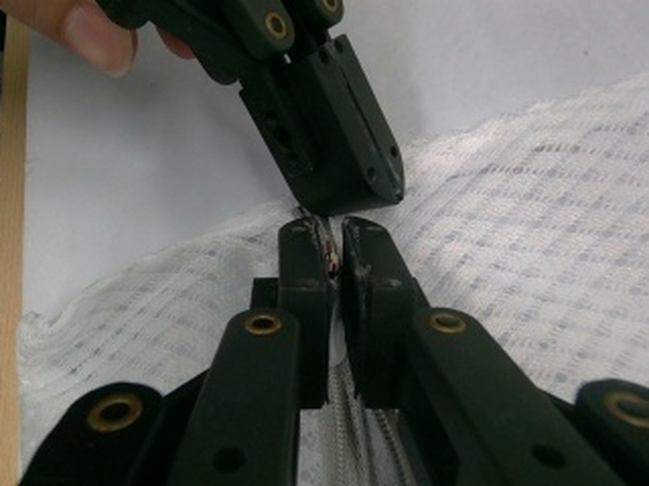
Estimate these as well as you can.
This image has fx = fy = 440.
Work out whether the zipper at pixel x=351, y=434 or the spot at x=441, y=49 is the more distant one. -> The spot at x=441, y=49
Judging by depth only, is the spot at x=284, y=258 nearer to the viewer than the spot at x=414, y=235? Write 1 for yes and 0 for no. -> 1
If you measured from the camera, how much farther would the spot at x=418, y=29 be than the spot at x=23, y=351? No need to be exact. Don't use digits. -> Two centimetres
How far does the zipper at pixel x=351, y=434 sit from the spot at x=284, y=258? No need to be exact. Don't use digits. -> Four centimetres
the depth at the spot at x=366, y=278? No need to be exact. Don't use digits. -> Eight centimetres
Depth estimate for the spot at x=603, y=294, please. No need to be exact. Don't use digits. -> Ten centimetres
